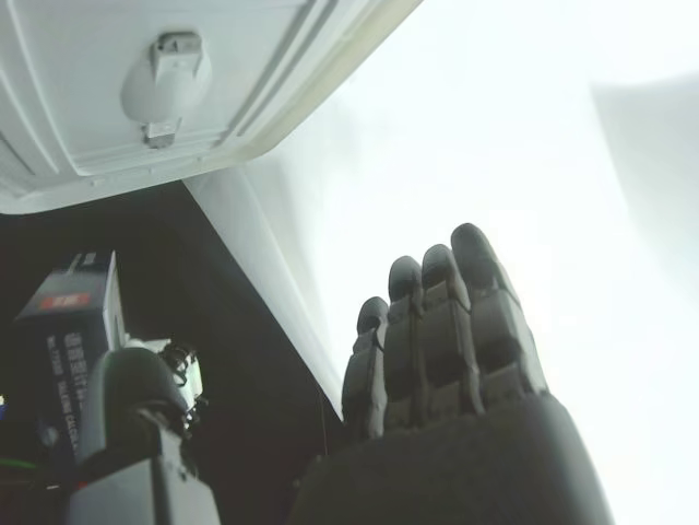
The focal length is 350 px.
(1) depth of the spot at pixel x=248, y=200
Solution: 454 millimetres.
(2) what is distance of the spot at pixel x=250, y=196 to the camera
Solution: 453 millimetres.
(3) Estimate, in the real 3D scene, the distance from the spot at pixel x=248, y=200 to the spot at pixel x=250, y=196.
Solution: 7 millimetres.
